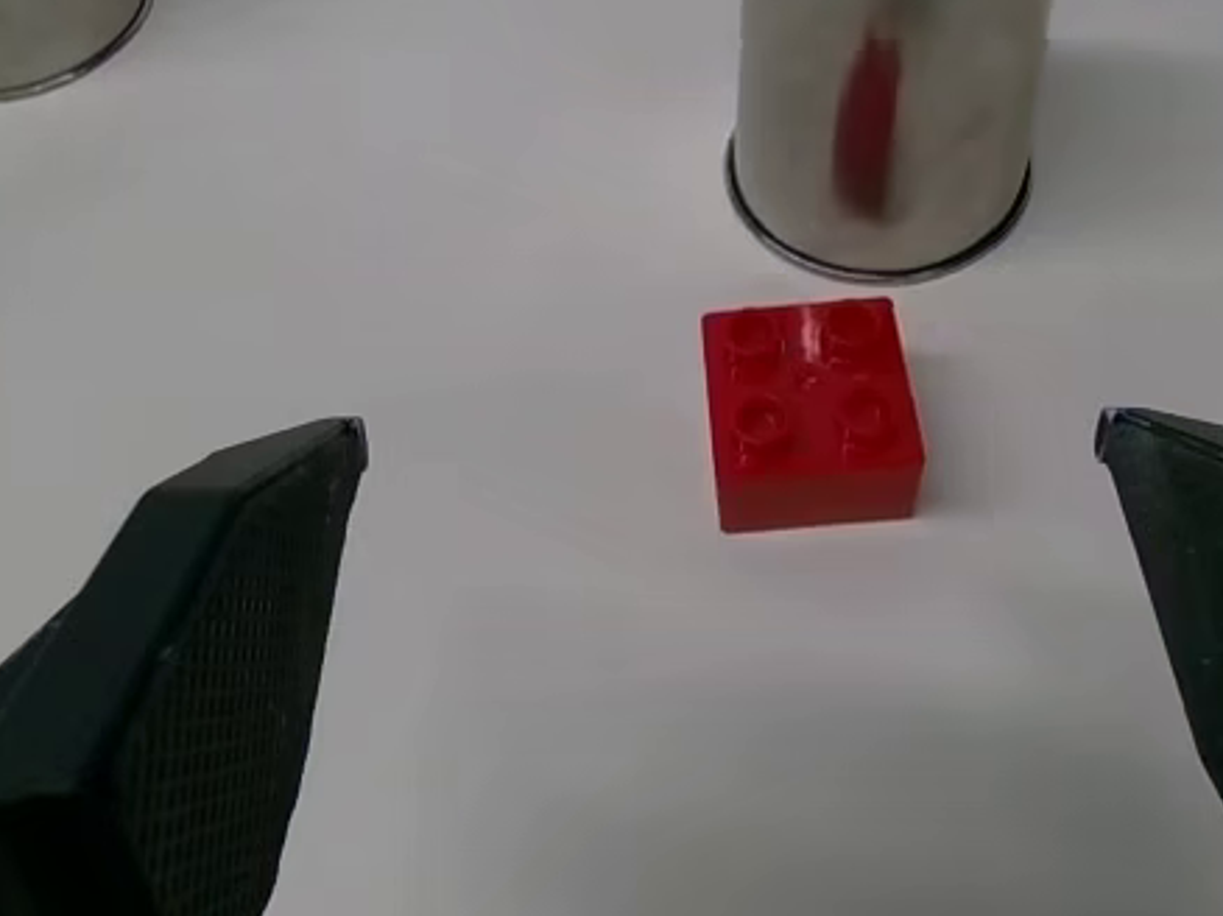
Determine the physical width of the block @ (811, 417).
Answer:
31mm
